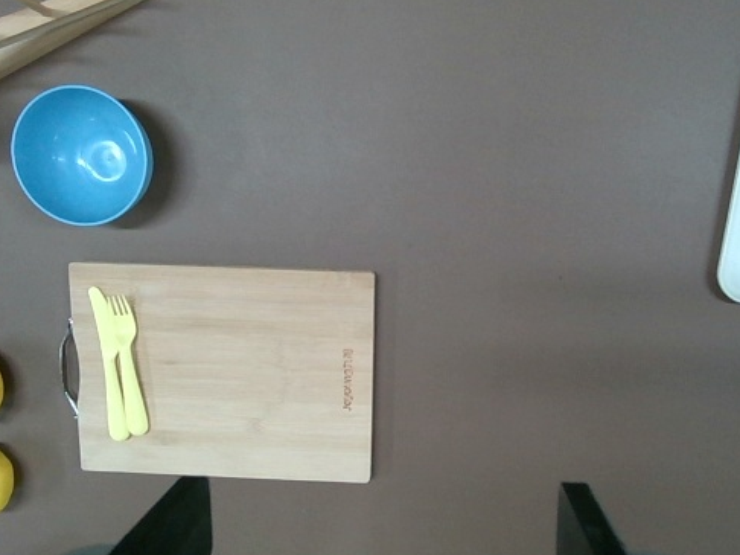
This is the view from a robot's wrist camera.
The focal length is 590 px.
Query: I want to know how far the pale yellow fork is from the camera. Report lengths in cm.
Result: The depth is 63.6 cm.
Query: To pick up the cutting board, how wide is it across, in cm?
Result: 32.4 cm wide.
